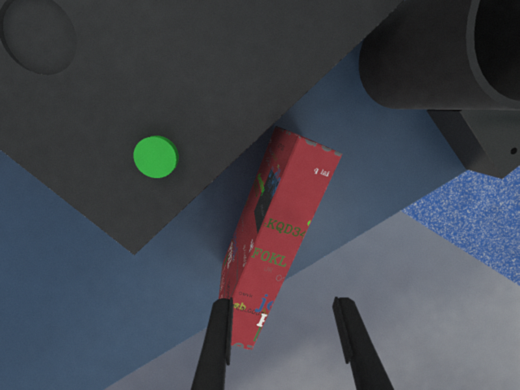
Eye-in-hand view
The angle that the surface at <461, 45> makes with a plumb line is 0°.
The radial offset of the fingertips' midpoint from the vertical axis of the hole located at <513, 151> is 171 millimeters.
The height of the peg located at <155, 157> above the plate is 6 millimeters.
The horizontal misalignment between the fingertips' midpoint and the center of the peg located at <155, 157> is 73 millimeters.
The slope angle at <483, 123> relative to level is 0°.
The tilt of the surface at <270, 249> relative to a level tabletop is 0°.
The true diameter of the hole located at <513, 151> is 5 millimeters.
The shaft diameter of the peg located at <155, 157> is 21 millimeters.
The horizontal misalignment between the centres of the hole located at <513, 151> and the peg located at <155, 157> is 224 millimeters.
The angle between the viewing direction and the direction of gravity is 18°.
